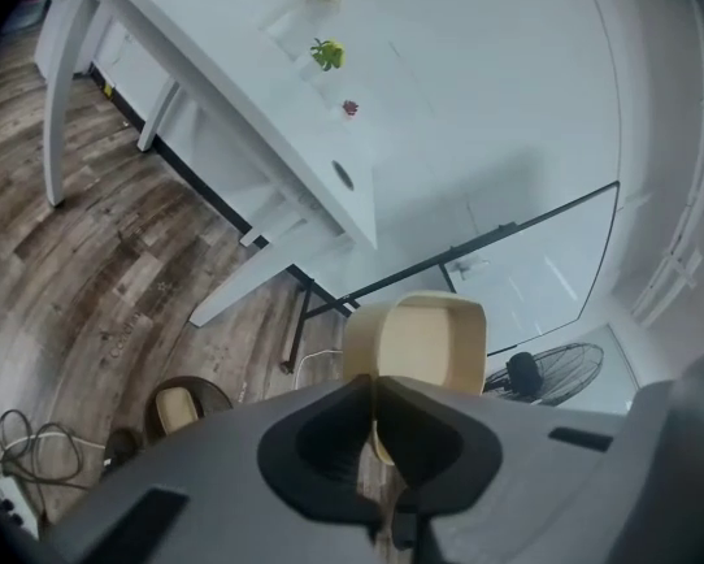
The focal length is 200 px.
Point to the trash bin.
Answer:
(182, 408)

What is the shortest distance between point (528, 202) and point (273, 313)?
1.489m

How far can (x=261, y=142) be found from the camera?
222 millimetres

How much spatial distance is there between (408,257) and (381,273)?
19.9 cm

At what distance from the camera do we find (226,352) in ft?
2.368

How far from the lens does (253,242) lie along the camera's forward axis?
3.473 ft

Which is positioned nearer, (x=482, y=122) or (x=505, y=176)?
(x=482, y=122)

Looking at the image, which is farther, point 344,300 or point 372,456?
point 372,456

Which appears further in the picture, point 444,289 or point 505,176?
point 444,289

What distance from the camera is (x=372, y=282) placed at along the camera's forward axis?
125.4 centimetres

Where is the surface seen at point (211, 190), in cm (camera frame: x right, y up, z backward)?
(-73.0, 46.1, -83.9)

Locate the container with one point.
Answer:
(421,341)

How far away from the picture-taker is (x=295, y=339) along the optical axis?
95.0cm

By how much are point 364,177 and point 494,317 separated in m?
1.071

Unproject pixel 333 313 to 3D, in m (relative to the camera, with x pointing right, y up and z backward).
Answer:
(-0.142, -0.237, -1.437)

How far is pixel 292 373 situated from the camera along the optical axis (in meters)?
0.880

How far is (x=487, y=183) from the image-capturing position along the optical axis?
0.727 meters

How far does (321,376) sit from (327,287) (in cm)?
56.4

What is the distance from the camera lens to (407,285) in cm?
125.0
